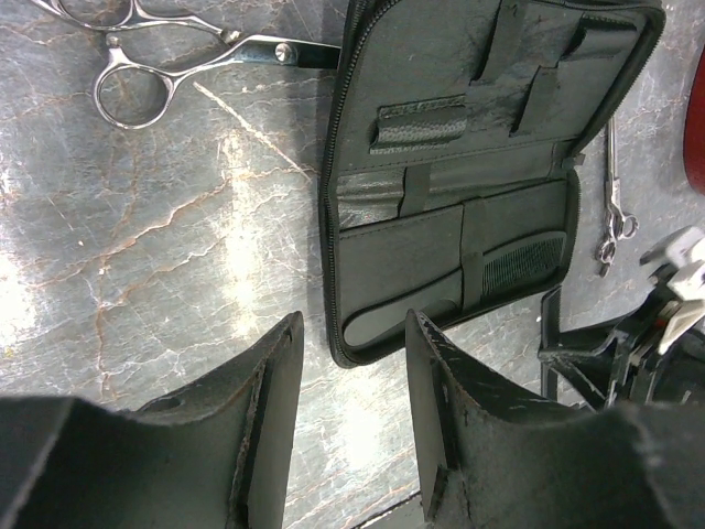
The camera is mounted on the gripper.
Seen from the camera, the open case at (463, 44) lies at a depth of 7.8 inches.
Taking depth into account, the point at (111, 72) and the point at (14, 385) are 5.3 inches apart.
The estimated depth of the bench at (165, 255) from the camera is 7.6 inches.
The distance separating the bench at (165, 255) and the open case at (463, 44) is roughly 6.6 inches.
